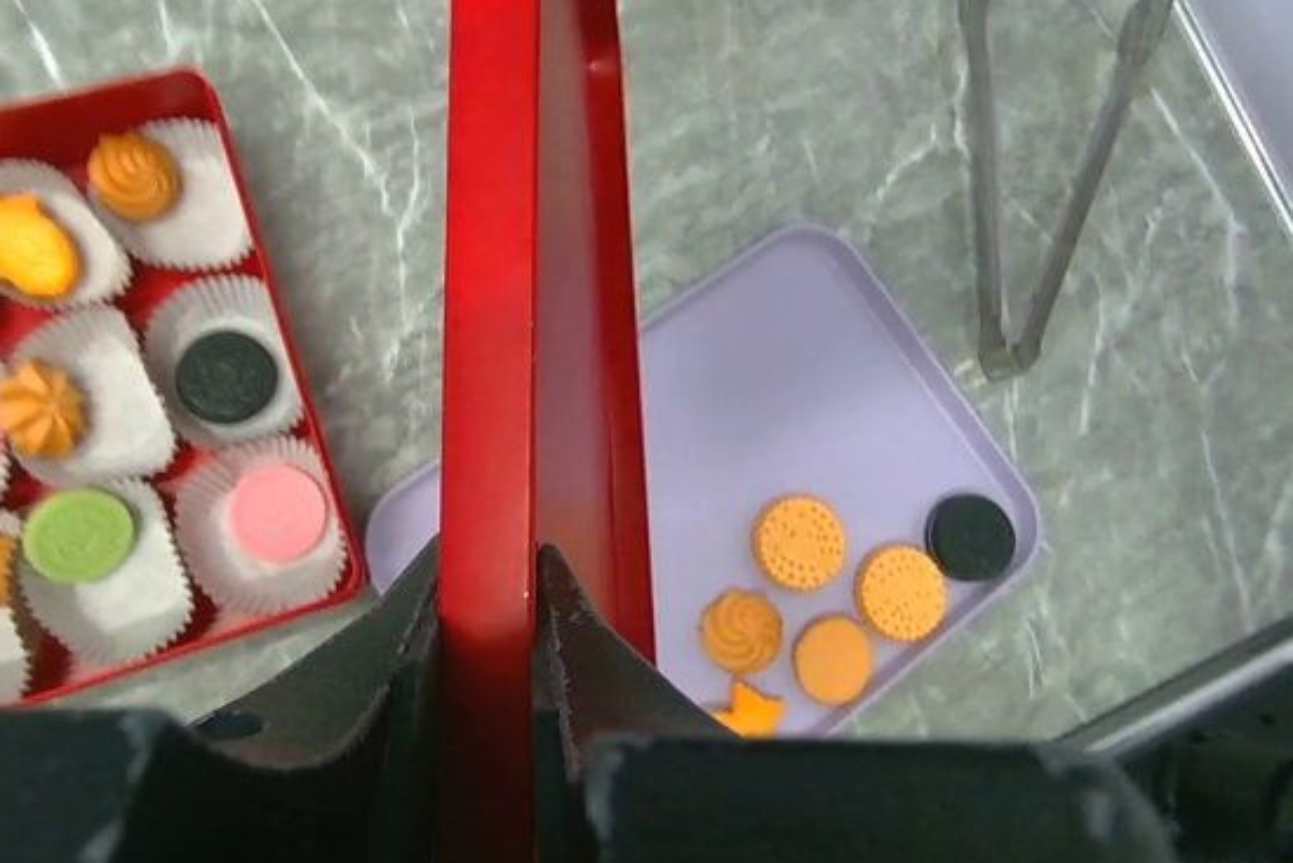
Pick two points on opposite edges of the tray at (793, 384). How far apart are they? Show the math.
Actual span ≈ 22.0 cm
Opposite edges: (656, 318), (909, 666)
Apparent span = √((909 − 656)² + (666 − 318)²) = 430 px
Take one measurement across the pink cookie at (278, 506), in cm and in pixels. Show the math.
Actual span ≈ 4.6 cm
Opposite edges: (278, 464), (278, 563)
Apparent span = 563 − 464 = 99 px
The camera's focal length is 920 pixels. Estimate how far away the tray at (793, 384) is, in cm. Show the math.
Depth = focal length × actual span / apparent span = 920 × 22.0 / 430 = 47.1 cm
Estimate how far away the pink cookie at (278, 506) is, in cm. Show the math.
Depth = focal length × actual span / apparent span = 920 × 4.6 / 99 = 42.7 cm
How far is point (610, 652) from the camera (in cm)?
9.7
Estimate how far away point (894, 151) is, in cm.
52.3
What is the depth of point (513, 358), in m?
0.112
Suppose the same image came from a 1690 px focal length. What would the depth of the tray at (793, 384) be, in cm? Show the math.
Depth = focal length × actual span / apparent span = 1690 × 22.0 / 430 = 86.5 cm
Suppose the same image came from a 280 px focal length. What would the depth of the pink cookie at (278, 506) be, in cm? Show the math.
Depth = focal length × actual span / apparent span = 280 × 4.6 / 99 = 13.0 cm
